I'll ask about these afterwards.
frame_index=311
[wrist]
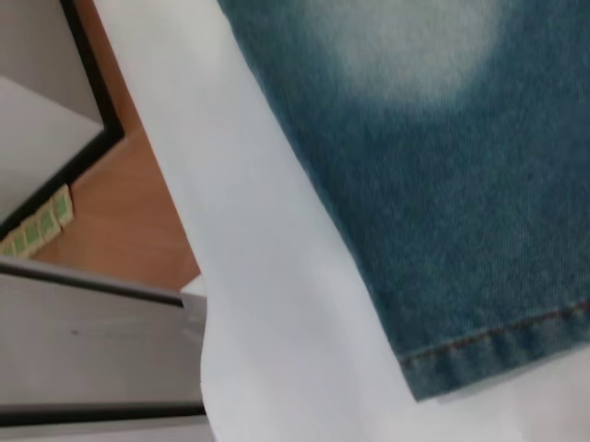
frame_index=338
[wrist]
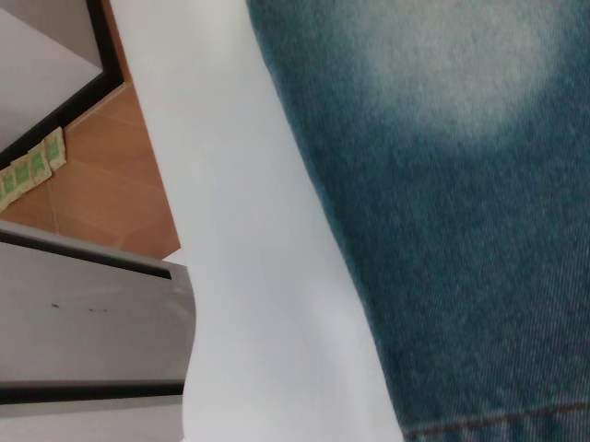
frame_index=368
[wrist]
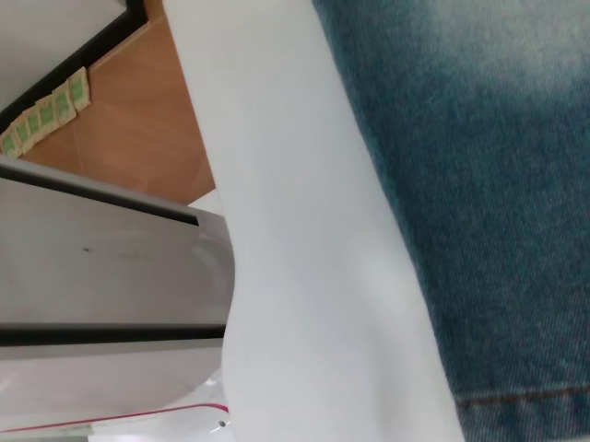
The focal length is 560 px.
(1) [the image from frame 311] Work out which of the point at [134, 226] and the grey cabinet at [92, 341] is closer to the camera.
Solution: The grey cabinet at [92, 341].
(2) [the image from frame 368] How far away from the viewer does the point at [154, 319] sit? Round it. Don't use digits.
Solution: Fifty-seven centimetres.
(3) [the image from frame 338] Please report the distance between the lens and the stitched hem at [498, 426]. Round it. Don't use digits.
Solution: Nineteen centimetres.
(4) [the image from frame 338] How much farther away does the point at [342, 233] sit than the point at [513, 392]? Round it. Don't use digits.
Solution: Five centimetres.
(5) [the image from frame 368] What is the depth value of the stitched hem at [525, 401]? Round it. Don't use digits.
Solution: Nineteen centimetres.
